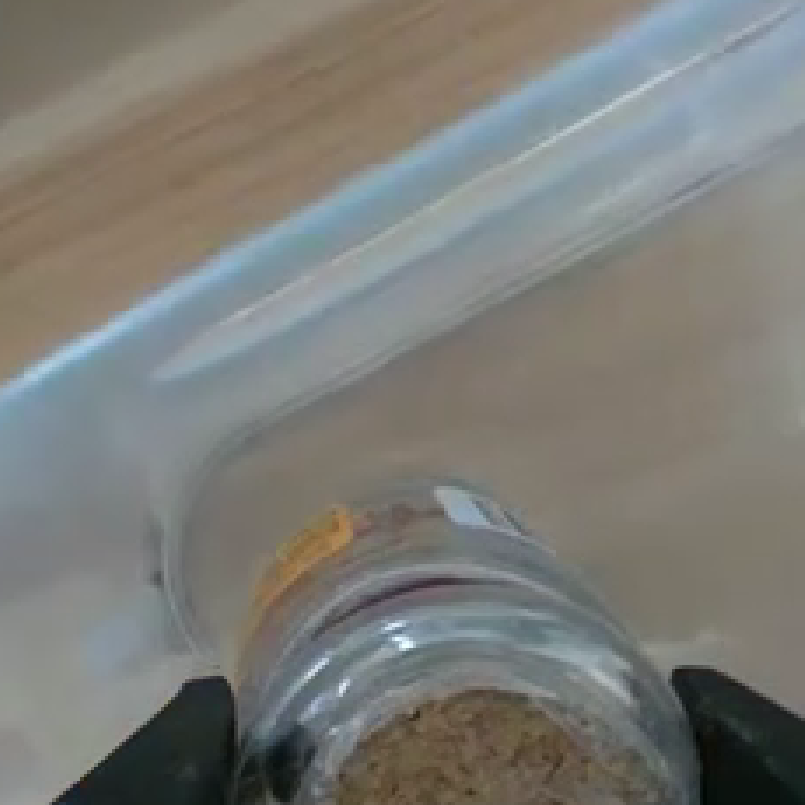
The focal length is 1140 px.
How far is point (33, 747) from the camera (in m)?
0.163
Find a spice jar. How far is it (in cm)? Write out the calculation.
Location: (467, 761)
Edge pixels: (239, 759), (694, 759)
Size in pixels = 694 − 239 = 455 px
True size ≈ 3.6 cm
Depth = focal length × true size ÷ size in pixels = 1140 × 3.6 ÷ 455 = 9.0 cm
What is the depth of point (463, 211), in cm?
14.2
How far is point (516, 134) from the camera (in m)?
0.140
